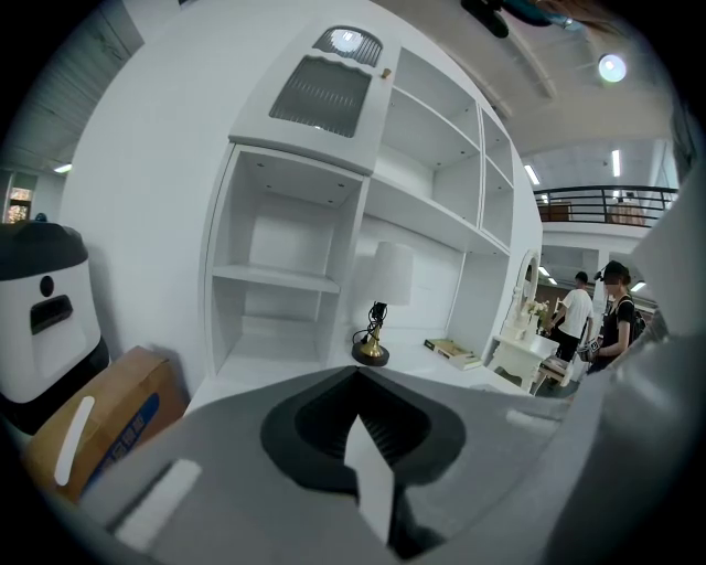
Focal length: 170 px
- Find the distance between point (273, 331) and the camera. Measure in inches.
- Looks like 20.5 in.
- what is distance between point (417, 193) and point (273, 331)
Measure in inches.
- Best guess: 23.5 in.
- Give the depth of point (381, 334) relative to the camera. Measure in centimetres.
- 67.3 cm or so.
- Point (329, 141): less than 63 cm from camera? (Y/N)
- Y
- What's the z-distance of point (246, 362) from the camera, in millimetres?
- I'd say 365 mm.
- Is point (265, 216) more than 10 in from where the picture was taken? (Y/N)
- Y
